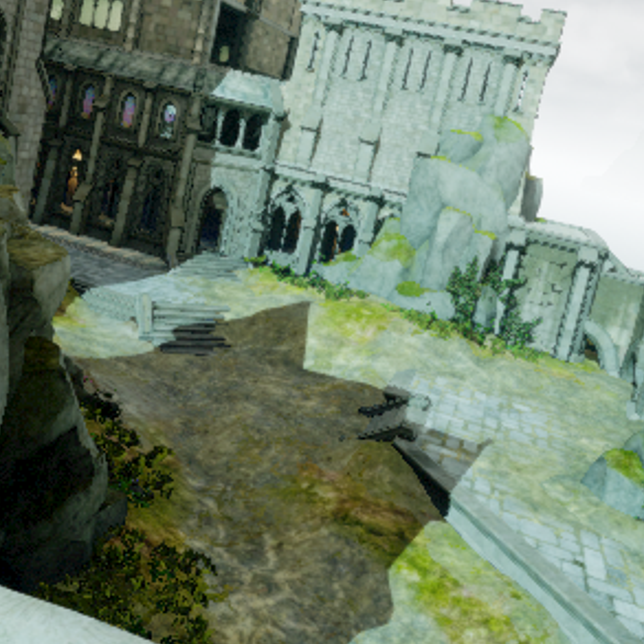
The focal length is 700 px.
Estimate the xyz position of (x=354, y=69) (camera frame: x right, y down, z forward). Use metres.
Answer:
(1.81, -13.96, 36.72)

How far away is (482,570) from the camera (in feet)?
63.3

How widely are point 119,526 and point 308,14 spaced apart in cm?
2919

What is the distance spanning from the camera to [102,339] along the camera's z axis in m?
27.9

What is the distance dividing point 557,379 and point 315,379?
11518 mm

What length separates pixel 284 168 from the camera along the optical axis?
126 feet

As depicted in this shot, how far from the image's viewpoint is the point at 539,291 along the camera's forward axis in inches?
1422

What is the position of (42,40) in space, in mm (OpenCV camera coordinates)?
(-13023, -13150, 30854)

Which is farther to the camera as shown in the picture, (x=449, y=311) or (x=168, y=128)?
(x=168, y=128)

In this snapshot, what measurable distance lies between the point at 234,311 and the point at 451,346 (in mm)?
10038

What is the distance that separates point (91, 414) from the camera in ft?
67.6

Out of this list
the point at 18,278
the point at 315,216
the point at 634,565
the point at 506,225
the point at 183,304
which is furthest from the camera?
the point at 315,216

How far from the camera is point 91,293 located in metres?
30.8

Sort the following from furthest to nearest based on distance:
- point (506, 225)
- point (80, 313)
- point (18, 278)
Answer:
point (506, 225) → point (80, 313) → point (18, 278)

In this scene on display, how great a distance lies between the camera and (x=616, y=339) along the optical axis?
35984mm

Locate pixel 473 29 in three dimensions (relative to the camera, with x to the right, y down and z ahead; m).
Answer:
(7.86, -15.17, 34.27)

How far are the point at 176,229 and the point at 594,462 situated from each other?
2328 cm

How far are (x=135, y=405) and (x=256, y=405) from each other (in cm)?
427

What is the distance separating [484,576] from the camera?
19.0 m

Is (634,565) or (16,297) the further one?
(634,565)

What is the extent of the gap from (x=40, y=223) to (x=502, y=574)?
3049cm

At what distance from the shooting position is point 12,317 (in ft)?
42.8
